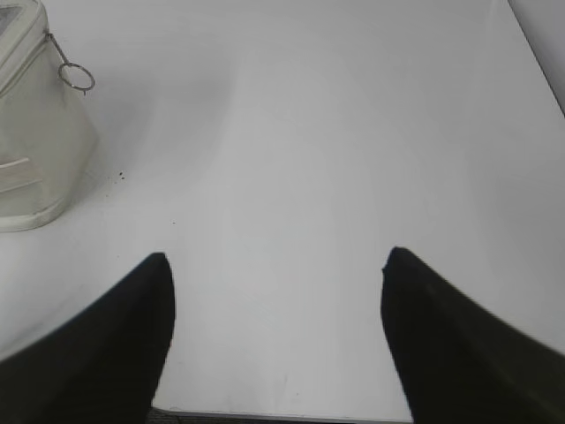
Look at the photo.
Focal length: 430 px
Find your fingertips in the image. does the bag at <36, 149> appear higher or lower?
Higher.

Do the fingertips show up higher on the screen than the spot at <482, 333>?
Yes.

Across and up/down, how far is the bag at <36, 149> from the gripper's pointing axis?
18.6 cm to the left / 3.5 cm down.

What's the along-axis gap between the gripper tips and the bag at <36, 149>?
23.2 cm.

